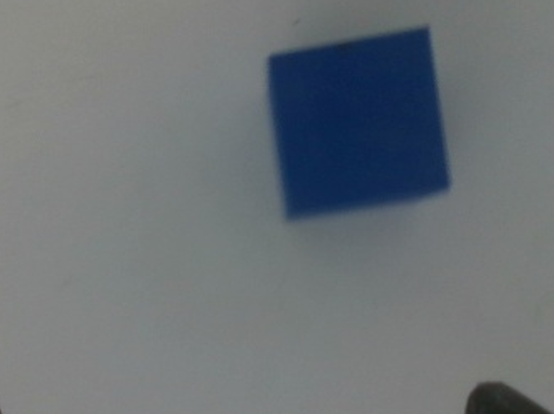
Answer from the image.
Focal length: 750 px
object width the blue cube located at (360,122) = 49 millimetres
